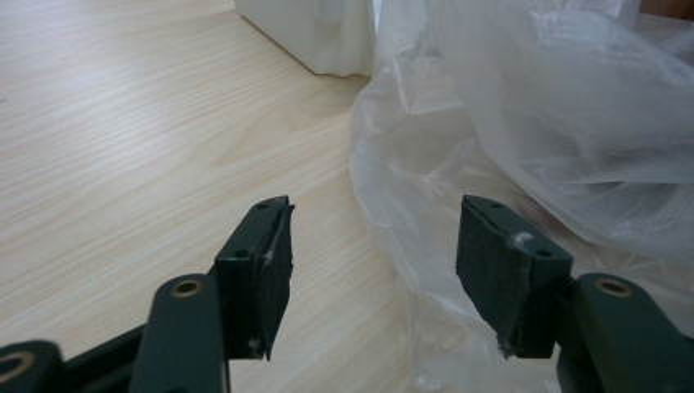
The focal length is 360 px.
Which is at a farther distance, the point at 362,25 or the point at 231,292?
the point at 362,25

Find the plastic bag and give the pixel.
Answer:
(532, 123)

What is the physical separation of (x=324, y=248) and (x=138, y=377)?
0.14 metres

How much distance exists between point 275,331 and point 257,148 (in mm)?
170

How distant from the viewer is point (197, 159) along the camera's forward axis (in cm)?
22.6

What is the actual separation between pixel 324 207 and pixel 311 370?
88 millimetres

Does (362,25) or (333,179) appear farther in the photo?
(362,25)

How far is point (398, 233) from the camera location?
19.0 centimetres

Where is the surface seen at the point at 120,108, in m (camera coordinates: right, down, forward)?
(-0.164, -0.064, 0.255)

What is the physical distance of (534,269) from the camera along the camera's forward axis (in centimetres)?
7.0

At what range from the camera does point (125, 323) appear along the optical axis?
15.8 centimetres

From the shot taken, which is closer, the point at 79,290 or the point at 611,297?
the point at 611,297

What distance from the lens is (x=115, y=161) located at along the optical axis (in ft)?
0.73

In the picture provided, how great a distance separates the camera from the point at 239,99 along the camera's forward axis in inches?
10.55

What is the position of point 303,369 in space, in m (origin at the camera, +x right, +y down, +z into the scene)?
(-0.018, 0.073, 0.150)

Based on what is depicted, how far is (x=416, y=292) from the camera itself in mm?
170

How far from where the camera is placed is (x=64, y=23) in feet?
1.09
